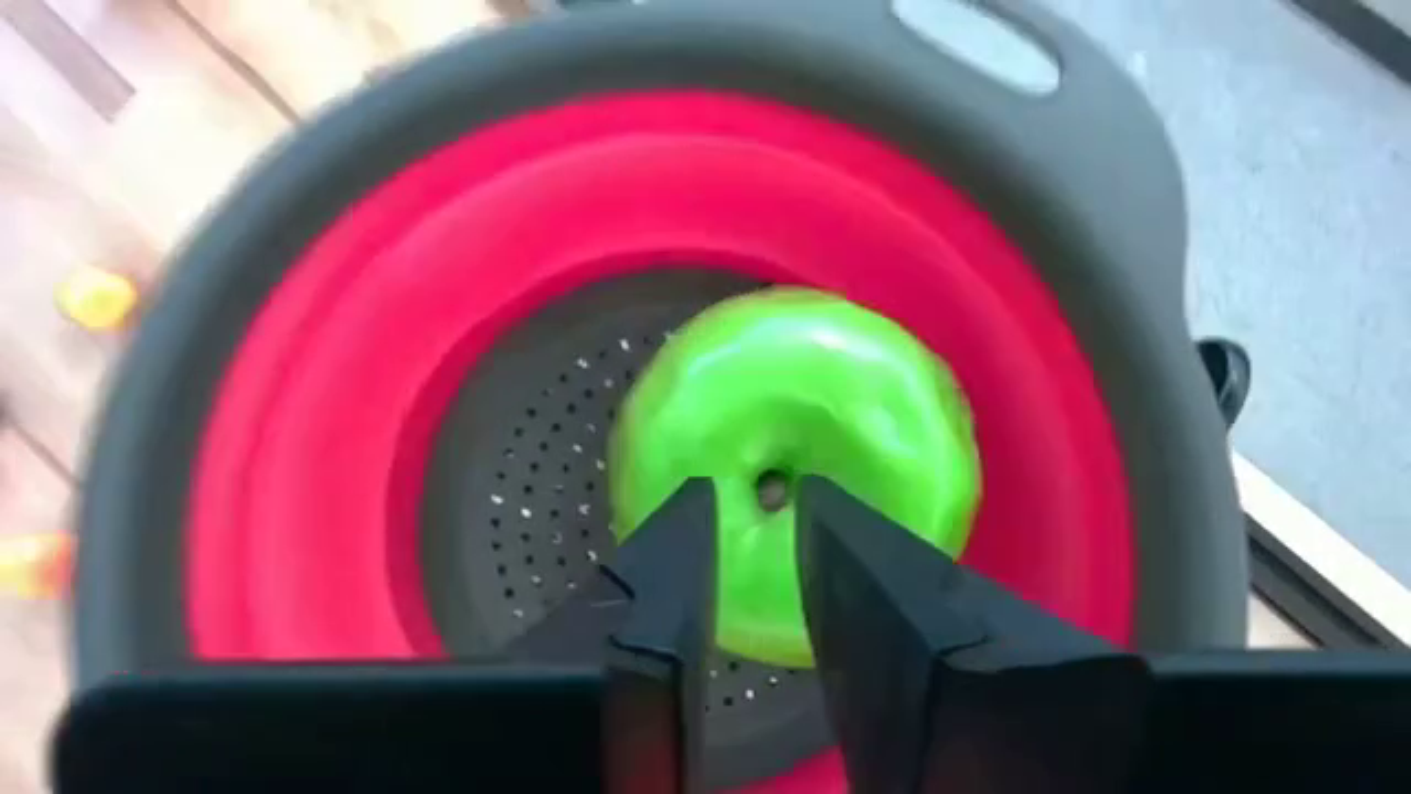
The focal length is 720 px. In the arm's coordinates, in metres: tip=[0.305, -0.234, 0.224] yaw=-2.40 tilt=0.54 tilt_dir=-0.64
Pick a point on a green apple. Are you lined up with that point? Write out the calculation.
Green apple: at (790, 389)
Going straight down, the gripper lands at: (772, 514)
Error right in the picture ≈ 0.003 m
Error up in the picture ≈ 0.023 m
Picture right, in the arm's axes = (cos(yaw), sin(yaw)) = (cos(-2.40), sin(-2.40)) = (-0.737, -0.675)
Picture up, in the arm's axes = (-sin(yaw), cos(yaw)) = (0.675, -0.737)
Move = error right * picture right + error up * picture up = 0.003 * (-0.737, -0.675) + 0.023 * (0.675, -0.737) = (0.013, -0.019) m
Target = tip + move = (0.305, -0.234) + (0.013, -0.019) = (0.318, -0.253) m
Length of the move = sqrt(0.013^2 + (-0.019)^2) = 0.023 m
Lined up (within 0.02 m)? 0.023 >= 0.02, so no
